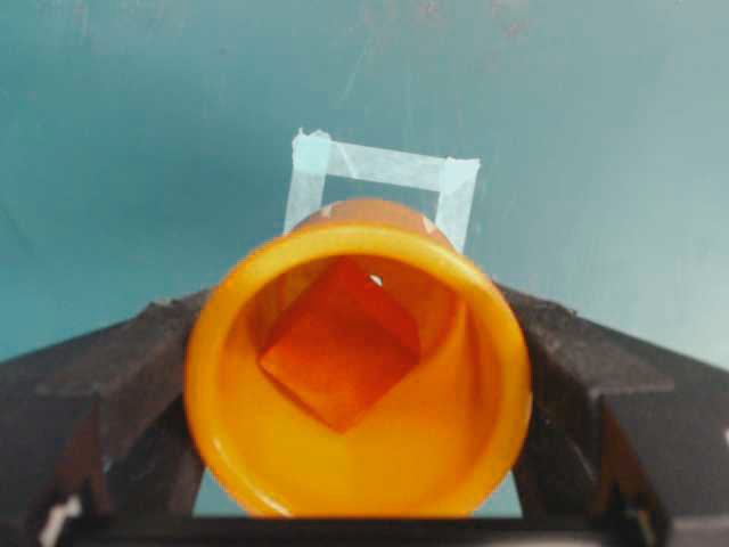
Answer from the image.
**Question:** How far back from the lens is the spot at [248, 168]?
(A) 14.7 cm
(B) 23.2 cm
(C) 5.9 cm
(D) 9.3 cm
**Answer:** B

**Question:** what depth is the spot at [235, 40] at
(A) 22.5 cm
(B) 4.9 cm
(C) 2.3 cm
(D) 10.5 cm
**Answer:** A

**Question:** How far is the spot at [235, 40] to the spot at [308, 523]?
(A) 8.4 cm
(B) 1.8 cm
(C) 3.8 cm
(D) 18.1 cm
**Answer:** D

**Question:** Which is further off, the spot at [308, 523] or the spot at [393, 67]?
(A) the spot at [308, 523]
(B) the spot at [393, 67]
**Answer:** B

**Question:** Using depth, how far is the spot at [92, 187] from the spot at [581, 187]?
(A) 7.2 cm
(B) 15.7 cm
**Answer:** B

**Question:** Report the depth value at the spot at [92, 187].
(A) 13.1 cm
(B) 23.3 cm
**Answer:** B

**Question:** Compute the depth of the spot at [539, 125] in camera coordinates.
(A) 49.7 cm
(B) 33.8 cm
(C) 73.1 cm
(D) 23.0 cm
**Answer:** D

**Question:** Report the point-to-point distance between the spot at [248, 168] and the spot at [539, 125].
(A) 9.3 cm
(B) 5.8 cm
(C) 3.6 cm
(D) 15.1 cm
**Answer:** A

